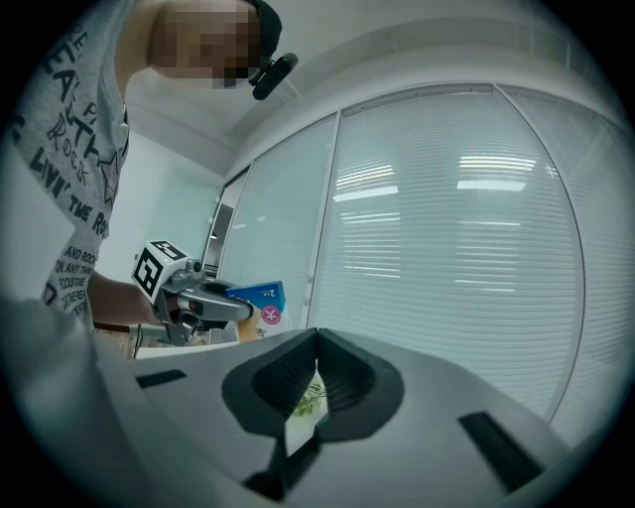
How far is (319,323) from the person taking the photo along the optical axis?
0.602 meters

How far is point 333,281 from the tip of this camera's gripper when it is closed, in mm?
511

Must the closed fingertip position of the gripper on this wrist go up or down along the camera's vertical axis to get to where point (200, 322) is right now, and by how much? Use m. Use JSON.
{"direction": "down", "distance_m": 0.058}

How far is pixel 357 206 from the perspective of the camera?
0.624m

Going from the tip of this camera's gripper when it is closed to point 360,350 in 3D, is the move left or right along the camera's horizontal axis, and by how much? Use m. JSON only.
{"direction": "right", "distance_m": 0.029}

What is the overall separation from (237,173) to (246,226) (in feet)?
3.744

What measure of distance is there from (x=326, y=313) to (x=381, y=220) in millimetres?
433

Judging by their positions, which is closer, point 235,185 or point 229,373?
point 229,373

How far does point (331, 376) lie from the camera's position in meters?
0.085

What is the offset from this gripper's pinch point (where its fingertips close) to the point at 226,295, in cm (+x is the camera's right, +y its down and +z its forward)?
(-13.1, 0.8, 9.1)

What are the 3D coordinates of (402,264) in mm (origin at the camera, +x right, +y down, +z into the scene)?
(285, 36, 475)

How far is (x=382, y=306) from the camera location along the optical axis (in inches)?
18.98

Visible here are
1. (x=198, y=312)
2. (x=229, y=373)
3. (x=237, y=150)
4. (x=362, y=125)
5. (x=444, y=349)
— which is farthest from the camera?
(x=237, y=150)

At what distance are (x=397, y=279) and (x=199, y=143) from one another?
3089 millimetres

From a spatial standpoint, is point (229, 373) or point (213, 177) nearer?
point (229, 373)

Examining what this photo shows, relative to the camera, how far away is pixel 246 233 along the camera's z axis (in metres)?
1.110

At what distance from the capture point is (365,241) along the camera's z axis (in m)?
0.571

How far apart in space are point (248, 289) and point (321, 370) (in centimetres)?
14.9

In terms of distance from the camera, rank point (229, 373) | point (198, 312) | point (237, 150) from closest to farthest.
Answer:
1. point (229, 373)
2. point (198, 312)
3. point (237, 150)

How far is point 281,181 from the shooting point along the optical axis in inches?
39.95

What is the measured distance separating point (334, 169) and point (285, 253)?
1.762 ft

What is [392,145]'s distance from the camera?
1.917ft

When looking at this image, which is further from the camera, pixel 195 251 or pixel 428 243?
pixel 195 251

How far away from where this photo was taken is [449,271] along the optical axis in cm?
38.0

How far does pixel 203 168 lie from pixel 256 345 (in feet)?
8.884

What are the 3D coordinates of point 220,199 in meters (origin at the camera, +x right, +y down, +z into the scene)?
(-1.540, -0.845, 2.005)

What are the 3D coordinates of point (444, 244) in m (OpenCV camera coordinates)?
(0.408, -0.031, 0.406)
